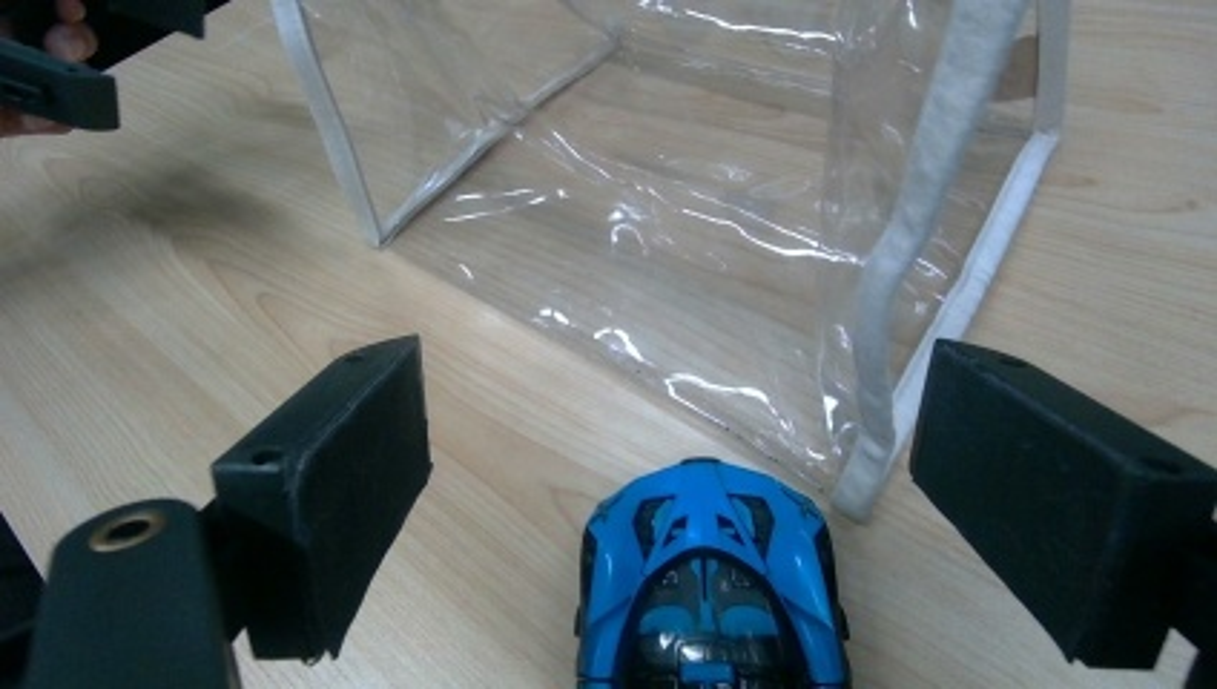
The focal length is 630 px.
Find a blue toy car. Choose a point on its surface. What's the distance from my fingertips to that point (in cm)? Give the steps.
Where the fingertips would meet: pixel (656, 380), depth ≈ 11.2 cm
Blue toy car: pixel (713, 612), depth ≈ 15.5 cm
Forward = object depth - fingertip depth = 15.5 - 11.2 = 4.3 cm
Right of the fingertips ≈ 1.7 cm
Down from the fingertips ≈ 6.0 cm
Distance = √(forward² + right² + down²) = √(4.3² + 1.7² + 6.0²) = 7.6 cm
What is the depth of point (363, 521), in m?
0.075
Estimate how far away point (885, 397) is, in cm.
15.3
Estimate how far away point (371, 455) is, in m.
0.077
